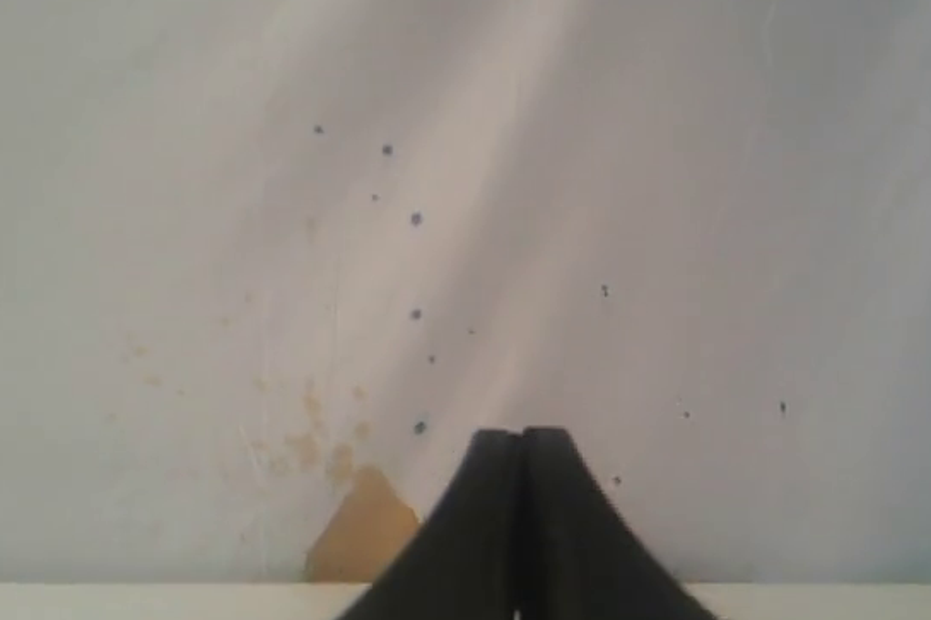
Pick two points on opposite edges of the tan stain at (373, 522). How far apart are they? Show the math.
Real size ≈ 9.2 cm
Edges: (338, 581), (394, 489)
Size in the image = √((394 − 338)² + (581 − 489)²) = 108 px
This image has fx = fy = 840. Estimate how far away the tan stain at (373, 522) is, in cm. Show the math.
Depth = focal length × real size ÷ size in the image = 840 × 9.2 ÷ 108 = 71.6 cm
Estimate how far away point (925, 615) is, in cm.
73.9
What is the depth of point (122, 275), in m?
0.649
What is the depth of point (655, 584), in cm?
7.7
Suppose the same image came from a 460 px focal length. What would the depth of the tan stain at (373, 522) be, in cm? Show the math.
Depth = focal length × real size ÷ size in the image = 460 × 9.2 ÷ 108 = 39.2 cm
